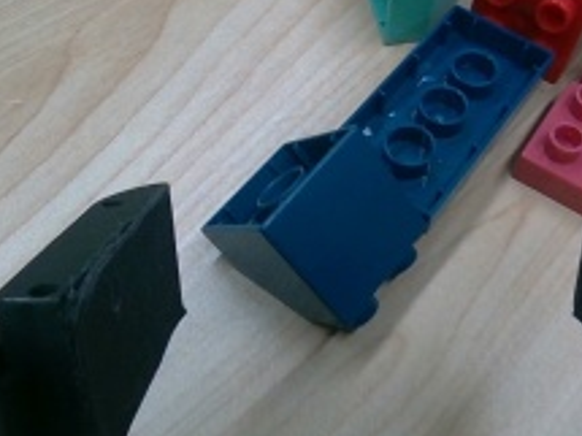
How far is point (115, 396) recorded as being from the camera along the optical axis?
0.080 metres

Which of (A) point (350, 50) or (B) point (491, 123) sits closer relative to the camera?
(B) point (491, 123)

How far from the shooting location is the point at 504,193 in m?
0.149

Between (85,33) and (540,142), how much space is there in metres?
0.136

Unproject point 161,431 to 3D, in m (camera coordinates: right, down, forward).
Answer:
(-0.027, 0.046, 0.127)

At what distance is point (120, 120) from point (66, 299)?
4.15 inches

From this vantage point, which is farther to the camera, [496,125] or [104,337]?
[496,125]

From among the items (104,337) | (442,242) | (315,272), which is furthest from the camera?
(442,242)

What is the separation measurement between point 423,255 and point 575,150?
0.146 feet

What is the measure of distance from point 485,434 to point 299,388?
0.041m

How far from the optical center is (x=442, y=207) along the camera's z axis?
148 millimetres

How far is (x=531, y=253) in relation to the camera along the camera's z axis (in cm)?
14.0

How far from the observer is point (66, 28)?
188 mm

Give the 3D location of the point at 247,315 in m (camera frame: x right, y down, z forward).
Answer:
(-0.010, 0.023, 0.138)

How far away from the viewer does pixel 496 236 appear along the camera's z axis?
0.469ft

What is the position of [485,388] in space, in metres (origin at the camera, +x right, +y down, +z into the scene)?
(0.043, 0.038, 0.125)

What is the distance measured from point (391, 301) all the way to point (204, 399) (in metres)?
0.048

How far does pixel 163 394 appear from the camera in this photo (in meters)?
0.131

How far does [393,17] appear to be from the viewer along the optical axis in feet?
0.555

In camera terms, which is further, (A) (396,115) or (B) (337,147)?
(A) (396,115)

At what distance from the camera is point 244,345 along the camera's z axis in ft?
0.442

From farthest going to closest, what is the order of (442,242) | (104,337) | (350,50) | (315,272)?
(350,50) → (442,242) → (315,272) → (104,337)

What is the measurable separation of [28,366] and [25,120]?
0.376ft
